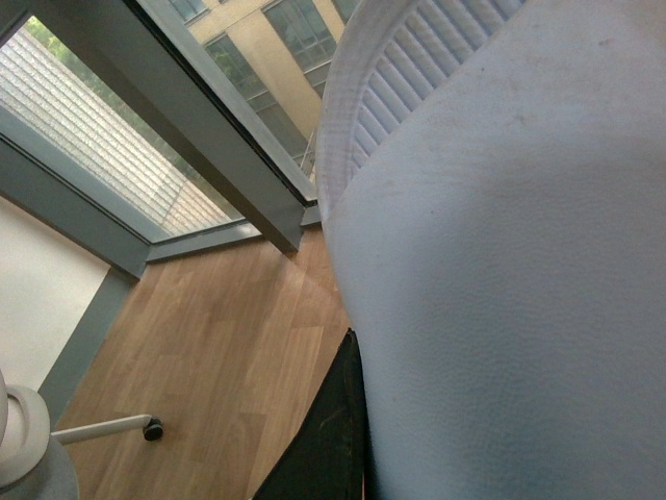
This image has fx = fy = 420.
### Could you estimate how far the spot at pixel 351,173 is from the camera? Tell me briefly.
About 9.8 centimeters from the camera.

### What distance is the spot at pixel 527,150 from the camera at? Tell me briefly.
It's 7.1 centimeters away.

### In this picture, how far from the camera is the spot at pixel 222,369? Tell me briefly.
Roughly 112.0 centimeters from the viewpoint.

### Can you tell how far the spot at pixel 137,448 is from the camera? Tell me briefly.
111.9 centimeters, roughly.

### What's the depth of the spot at pixel 484,434 in this frame? Tell me briefly.
Looks like 6.6 centimeters.

### Could you work out the distance between the spot at pixel 137,448 and the spot at pixel 340,428? Tell me briefly.
I get 128.0 centimeters.

### Distance of the spot at pixel 340,428 from camera < 20 centimeters?
Yes

